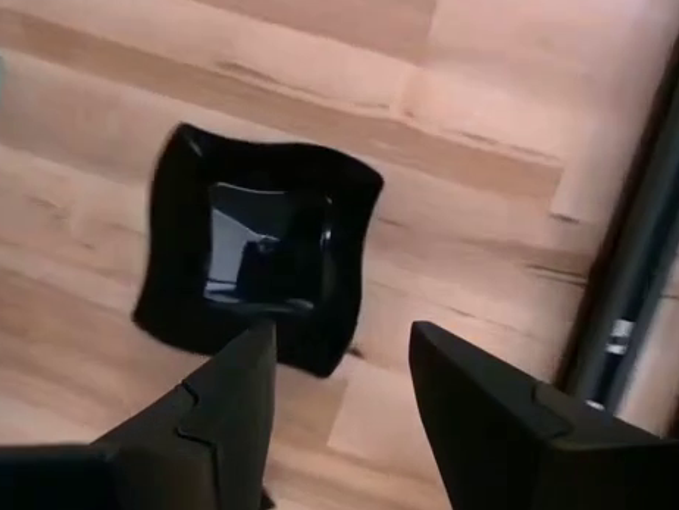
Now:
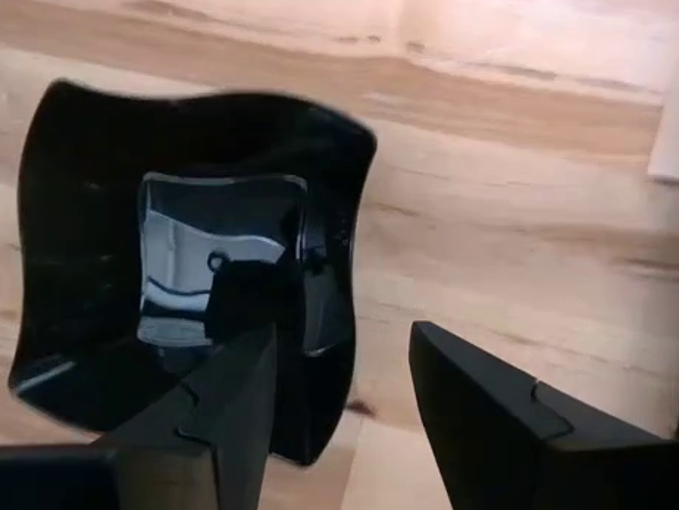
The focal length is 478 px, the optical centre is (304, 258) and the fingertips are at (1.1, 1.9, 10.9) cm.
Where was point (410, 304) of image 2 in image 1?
[395, 285]
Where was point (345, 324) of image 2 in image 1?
[351, 296]
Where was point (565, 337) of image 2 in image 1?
[489, 312]
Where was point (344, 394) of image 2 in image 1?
[346, 343]
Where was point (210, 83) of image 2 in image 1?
[272, 126]
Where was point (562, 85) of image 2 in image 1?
[501, 149]
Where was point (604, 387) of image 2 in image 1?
[511, 347]
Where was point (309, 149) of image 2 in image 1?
[339, 181]
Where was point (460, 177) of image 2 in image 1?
[430, 202]
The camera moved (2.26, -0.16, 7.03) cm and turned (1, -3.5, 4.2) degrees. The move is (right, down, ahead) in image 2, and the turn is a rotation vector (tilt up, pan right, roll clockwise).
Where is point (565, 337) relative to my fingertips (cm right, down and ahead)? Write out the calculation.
Match in image 1: (489, 312)
Lens distortion: small
With the camera's turn undone = (489, 312) rotated by (-1, 3.5, -4.2) degrees = (528, 307)
Disparity in x = 528 - 565 = -37 px
Pixels from centre = 528 - 304 = 224 px
Depth = (focal length · move right - pixels from centre · move ahead) / disparity = (478 · 2.26 - 224 · 7.03) / (-37) = (1080.28 - 1574.72) / (-37) = -494.44 / (-37) = 13.4 cm
Right of the camera = (x - centre x) · depth / focal length = (565 - 304) · 13.4 / 478 = 7.3 cm
Down from the camera = (y - centre y) · depth / focal length = (337 - 258) · 13.4 / 478 = 2.2 cm
From the fingertips = (right, down, depth) - fingertips = (7.3, 2.2, 13.4) - (1.1, 1.9, 10.9) = (6.2, 0.3, 2.5) cm
Is that point where the fingertips would close? no
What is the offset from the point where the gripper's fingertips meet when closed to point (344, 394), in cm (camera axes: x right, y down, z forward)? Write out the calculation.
Match in image 1: (346, 343)
Lens distortion: small
With the camera's turn undone = (346, 343) rotated by (-1, 3.5, -4.2) degrees = (382, 348)
Disparity in y = 348 - 394 = -46 px
Pixels from centre = 348 - 258 = 90 px
Depth = (focal length · move down - pixels from centre · move ahead) / disparity = (478 · (-0.16) - 90 · 7.03) / (-46) = (-76.48 - 632.7) / (-46) = -709.18 / (-46) = 15.4 cm
Right of the camera = (x - centre x) · depth / focal length = (344 - 304) · 15.4 / 478 = 1.3 cm
Down from the camera = (y - centre y) · depth / focal length = (394 - 258) · 15.4 / 478 = 4.4 cm
From the fingertips = (right, down, depth) - fingertips = (1.3, 4.4, 15.4) - (1.1, 1.9, 10.9) = (0.2, 2.5, 4.5) cm
Is that point where the fingertips would close? no
